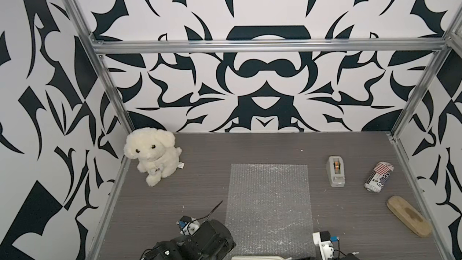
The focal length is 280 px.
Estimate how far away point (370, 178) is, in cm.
104.4
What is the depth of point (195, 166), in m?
1.115
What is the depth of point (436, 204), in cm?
102.5
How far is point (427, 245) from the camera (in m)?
0.917
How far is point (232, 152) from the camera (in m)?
1.268
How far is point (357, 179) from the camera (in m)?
1.057
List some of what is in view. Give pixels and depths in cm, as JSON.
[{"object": "grey tape dispenser", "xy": [336, 165], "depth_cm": 105.5}, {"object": "white plush dog toy", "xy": [159, 157], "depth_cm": 99.2}]
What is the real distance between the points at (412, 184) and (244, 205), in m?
0.673
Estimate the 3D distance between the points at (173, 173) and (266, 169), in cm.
36.5
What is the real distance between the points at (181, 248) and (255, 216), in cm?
41.8
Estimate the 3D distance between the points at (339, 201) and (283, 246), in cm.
28.1
